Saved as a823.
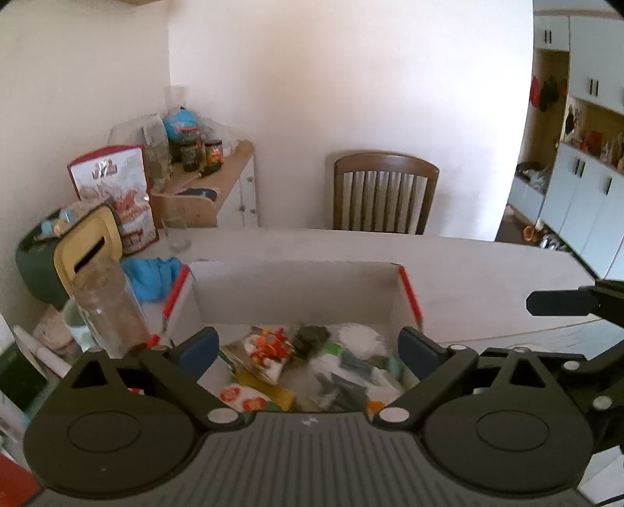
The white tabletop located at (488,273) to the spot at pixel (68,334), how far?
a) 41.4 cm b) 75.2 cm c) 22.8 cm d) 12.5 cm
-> b)
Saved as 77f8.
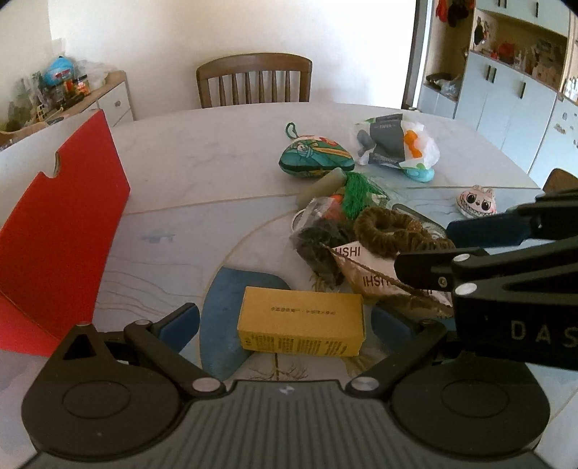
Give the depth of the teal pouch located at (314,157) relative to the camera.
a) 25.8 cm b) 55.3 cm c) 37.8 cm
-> a)
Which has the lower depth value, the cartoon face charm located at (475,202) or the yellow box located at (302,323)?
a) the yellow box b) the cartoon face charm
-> a)
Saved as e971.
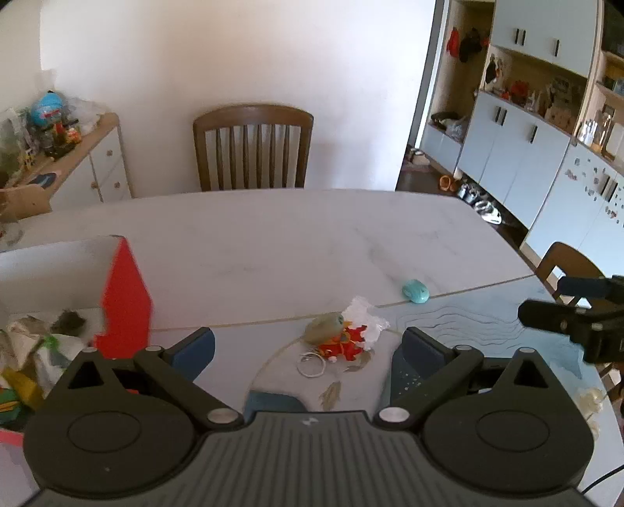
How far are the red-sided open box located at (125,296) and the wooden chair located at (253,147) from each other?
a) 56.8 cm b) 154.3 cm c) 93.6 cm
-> c)
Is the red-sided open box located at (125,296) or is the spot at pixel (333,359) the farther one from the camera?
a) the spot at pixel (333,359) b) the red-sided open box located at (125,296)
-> a)
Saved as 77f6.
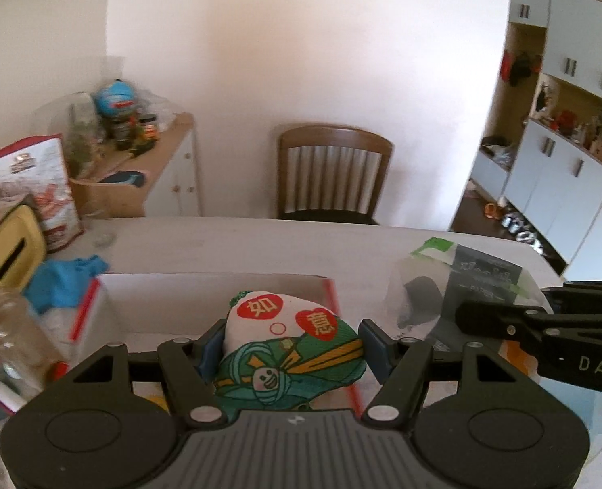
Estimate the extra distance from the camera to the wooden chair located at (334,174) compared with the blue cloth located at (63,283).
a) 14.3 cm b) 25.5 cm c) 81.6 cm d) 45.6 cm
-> c)
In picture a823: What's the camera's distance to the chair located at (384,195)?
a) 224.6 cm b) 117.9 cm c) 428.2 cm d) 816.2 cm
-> b)
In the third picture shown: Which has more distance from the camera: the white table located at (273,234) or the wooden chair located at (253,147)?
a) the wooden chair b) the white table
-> a)
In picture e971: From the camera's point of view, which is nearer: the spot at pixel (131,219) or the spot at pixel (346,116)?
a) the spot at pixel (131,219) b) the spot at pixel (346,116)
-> a)
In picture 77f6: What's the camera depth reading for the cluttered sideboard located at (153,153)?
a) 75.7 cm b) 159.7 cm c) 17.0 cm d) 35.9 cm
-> a)
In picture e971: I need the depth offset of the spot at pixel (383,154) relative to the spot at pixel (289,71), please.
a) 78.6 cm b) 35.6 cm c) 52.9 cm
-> b)
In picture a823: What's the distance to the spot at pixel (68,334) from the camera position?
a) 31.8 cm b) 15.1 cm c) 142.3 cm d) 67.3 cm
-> a)
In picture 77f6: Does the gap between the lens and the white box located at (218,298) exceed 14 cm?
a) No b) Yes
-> b)
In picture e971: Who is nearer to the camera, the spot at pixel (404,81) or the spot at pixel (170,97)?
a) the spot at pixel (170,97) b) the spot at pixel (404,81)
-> a)
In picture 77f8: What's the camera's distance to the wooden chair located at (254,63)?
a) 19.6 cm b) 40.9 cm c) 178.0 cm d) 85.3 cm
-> d)
